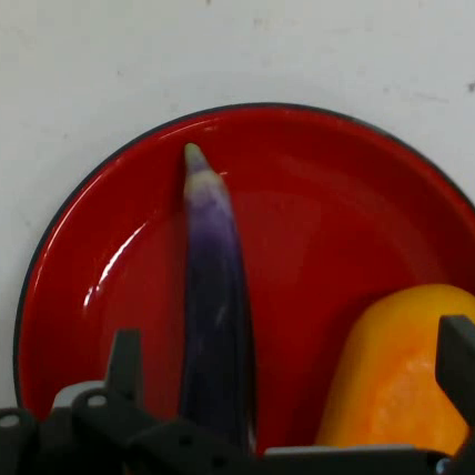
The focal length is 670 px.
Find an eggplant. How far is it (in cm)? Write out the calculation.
Pixel: (216, 400)
Endpoints: (185, 297), (248, 297)
Size in the image = 248 - 185 = 63 px
Real size ~ 3.0 cm
Depth = focal length * real size / size in the image = 670 * 3.0 / 63 = 31.9 cm
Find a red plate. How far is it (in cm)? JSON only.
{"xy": [350, 219], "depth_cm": 34.0}
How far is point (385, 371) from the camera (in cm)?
29.9
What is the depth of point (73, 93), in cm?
37.3
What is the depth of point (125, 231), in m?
0.343
